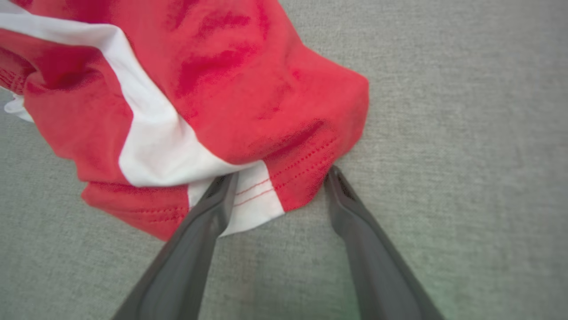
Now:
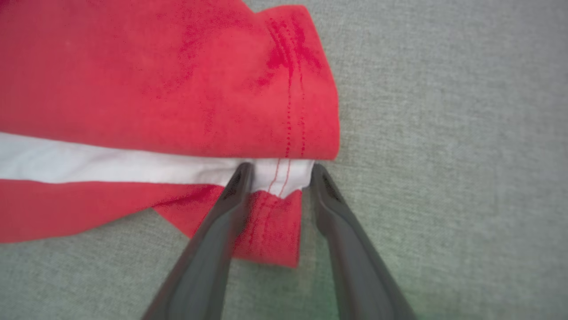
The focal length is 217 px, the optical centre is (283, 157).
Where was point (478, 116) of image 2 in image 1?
[480, 82]
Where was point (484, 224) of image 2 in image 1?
[512, 176]
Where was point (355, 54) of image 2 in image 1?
[354, 50]
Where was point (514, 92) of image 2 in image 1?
[510, 58]
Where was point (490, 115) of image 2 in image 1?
[491, 80]
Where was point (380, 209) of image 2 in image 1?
[401, 174]
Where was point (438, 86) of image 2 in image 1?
[435, 63]
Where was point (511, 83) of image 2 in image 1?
[505, 52]
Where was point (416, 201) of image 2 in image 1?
[435, 162]
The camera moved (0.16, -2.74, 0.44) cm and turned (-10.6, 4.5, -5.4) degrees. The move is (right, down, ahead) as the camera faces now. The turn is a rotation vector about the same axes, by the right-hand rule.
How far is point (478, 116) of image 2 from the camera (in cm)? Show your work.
Match in image 1: (480, 82)
Lens distortion: too large to triangulate
Depth by eye ≈ 9.7 cm
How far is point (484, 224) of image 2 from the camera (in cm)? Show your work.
Match in image 1: (512, 176)
Lens distortion: too large to triangulate
Depth by eye ≈ 8.6 cm
